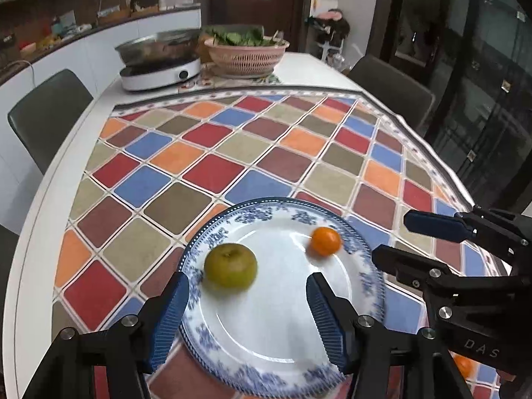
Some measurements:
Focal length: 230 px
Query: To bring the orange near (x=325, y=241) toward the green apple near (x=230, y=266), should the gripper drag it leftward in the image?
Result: yes
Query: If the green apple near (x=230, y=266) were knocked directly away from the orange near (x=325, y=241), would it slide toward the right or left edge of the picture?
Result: left
